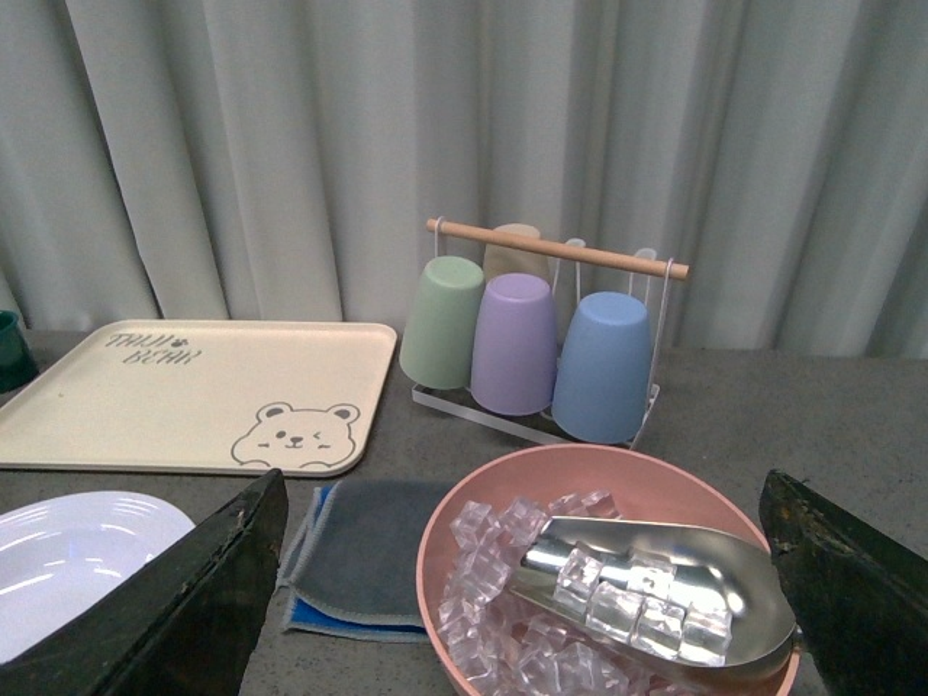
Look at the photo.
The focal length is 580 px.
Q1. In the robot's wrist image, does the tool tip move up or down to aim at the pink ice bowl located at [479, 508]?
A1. down

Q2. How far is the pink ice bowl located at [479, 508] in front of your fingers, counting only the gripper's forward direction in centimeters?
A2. 19.2

